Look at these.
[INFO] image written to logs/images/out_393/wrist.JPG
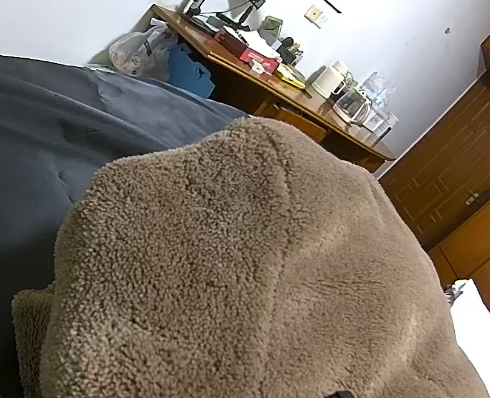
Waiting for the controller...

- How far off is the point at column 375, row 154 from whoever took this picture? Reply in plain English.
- 238.9 cm from the camera.
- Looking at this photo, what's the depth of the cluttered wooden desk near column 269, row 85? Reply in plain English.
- Approximately 144.8 cm.
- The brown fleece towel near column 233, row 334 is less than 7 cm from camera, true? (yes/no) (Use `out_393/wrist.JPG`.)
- No.
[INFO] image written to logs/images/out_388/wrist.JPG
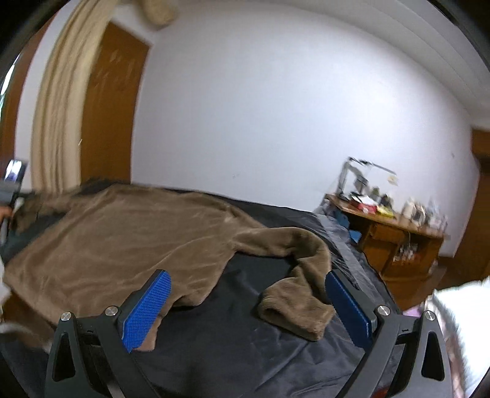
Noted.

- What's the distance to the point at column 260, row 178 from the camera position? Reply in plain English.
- That's 192.6 cm.
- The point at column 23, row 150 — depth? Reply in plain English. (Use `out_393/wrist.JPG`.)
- The point at column 23, row 150 sits about 15.2 cm away.
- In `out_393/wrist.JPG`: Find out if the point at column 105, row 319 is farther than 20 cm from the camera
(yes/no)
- No.
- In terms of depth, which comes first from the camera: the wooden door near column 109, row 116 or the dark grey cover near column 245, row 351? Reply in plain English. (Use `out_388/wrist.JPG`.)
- Should be the dark grey cover.
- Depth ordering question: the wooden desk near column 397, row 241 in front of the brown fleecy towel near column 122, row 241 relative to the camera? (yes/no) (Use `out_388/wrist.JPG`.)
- No.
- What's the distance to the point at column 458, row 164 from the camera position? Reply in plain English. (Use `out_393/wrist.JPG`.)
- Roughly 366.0 cm.
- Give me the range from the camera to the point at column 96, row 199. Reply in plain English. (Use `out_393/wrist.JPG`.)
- Roughly 10.0 cm from the viewpoint.
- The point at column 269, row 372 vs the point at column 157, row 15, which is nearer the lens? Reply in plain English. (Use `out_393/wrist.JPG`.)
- The point at column 269, row 372, I think.
